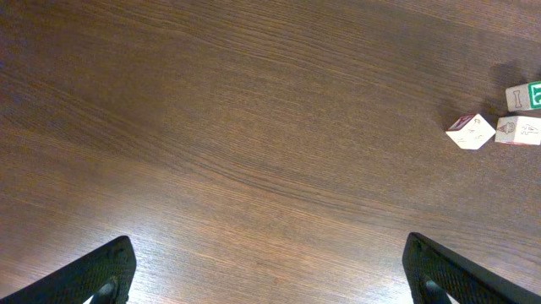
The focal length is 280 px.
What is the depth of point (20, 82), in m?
0.368
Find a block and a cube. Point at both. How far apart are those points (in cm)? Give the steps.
Block: at (470, 131), depth ≈ 31.3 cm
Cube: at (522, 95), depth ≈ 31.6 cm
Offset across the image ≈ 7.6 cm
Depth offset = 31.6 - 31.3 = 0.3 cm
Distance = √(offset across the image² + depth offset²) = √(7.6² + 0.3²) = 7.6 cm
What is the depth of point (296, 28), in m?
0.349
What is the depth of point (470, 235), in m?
0.347
